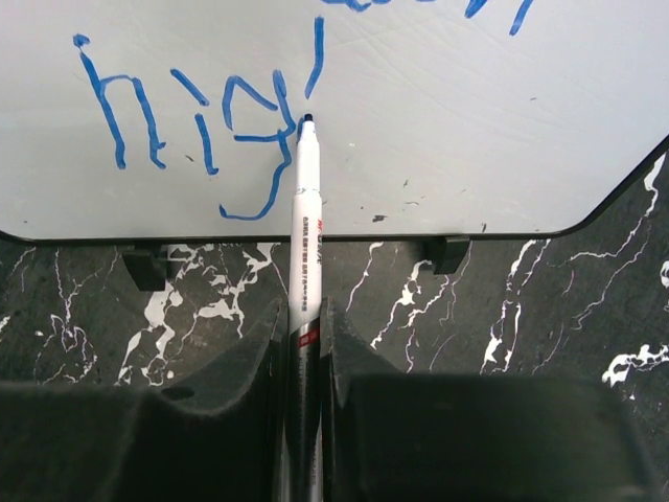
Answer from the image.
Which is further into the scene, the whiteboard seen at (533,115) or the white marker pen seen at (305,225)? Tell me briefly.
I think the whiteboard.
Would you say the spot at pixel (481,77) lies more than 0.3 m from where the camera is? (yes/no)
no
Camera-to-spot at pixel (400,319) range? Tell me briefly.
Close to 0.270 m.
Can you tell me which is farther away, the spot at pixel (24,316) or the spot at pixel (227,90)? Tell me briefly.
The spot at pixel (24,316) is the more distant one.
Camera distance of the spot at pixel (599,332)? Tell me briefly.
0.293 m from the camera.
How far is the spot at pixel (87,327) from me, looking through this camera? Tell me briefly.
Around 0.242 m.
